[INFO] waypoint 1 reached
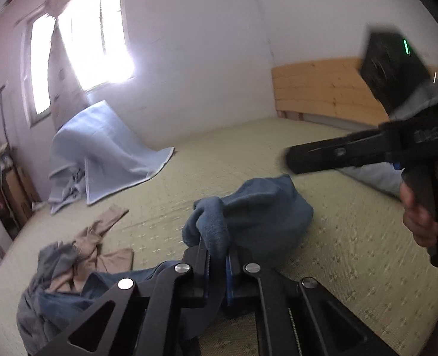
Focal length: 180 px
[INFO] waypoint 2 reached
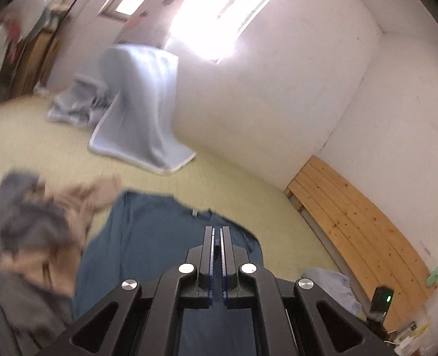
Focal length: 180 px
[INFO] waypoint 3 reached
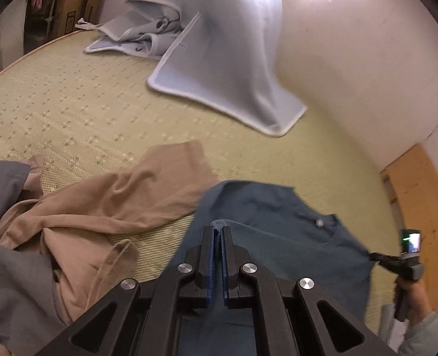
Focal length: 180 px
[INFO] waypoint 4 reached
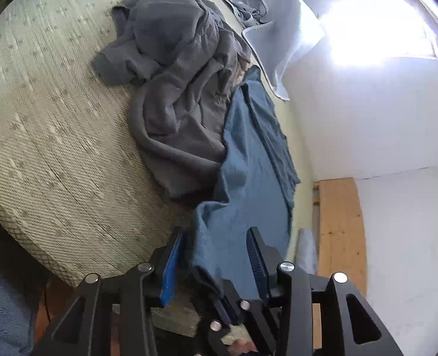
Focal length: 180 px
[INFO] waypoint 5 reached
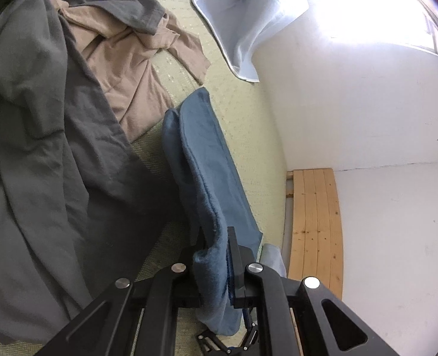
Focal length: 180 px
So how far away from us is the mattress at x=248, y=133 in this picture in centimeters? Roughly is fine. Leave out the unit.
64
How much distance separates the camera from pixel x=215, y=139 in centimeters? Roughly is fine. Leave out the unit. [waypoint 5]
39
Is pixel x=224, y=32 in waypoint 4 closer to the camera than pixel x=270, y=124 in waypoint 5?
yes
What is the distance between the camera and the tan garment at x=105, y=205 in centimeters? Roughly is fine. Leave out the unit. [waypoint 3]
17
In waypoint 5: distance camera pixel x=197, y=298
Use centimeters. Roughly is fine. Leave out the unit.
6
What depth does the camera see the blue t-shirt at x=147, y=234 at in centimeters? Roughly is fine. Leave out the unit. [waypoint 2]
39
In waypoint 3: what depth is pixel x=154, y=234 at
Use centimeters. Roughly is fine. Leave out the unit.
19
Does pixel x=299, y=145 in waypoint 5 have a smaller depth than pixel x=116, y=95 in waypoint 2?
no
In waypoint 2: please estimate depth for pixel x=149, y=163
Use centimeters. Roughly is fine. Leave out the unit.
66
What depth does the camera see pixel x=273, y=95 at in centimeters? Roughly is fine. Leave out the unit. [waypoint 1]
145
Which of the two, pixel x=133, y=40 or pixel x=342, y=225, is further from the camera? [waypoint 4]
pixel x=342, y=225
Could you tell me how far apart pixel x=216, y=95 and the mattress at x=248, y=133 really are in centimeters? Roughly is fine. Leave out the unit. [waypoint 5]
25
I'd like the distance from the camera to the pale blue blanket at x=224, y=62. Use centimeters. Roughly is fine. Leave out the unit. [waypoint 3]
42
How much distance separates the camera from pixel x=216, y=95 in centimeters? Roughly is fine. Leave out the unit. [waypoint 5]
43
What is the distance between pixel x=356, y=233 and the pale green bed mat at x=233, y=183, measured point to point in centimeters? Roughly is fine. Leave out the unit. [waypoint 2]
88
